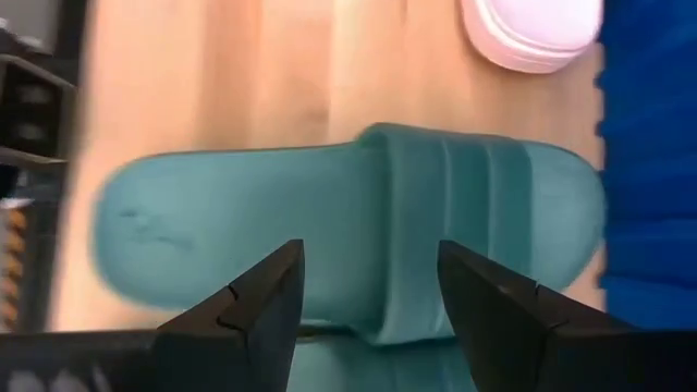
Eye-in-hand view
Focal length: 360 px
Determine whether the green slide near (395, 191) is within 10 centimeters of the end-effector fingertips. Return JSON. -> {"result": true}
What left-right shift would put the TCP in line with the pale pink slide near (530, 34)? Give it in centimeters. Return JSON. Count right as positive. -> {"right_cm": 8.7}
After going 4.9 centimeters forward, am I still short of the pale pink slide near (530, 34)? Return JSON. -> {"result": true}
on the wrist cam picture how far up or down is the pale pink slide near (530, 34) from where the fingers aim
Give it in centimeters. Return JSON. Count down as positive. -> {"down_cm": -6.9}
